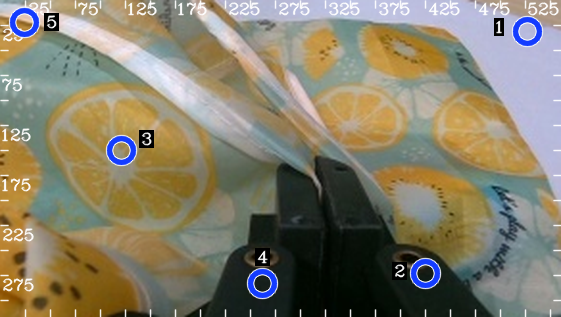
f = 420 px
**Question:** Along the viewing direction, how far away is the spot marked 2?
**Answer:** 2.6 inches

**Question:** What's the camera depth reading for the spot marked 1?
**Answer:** 10.4 inches

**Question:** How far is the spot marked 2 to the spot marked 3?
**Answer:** 3.3 inches

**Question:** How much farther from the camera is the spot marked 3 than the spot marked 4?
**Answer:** 2.0 inches

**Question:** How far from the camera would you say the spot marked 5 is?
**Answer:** 4.7 inches

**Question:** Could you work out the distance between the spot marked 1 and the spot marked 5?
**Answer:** 10.8 inches

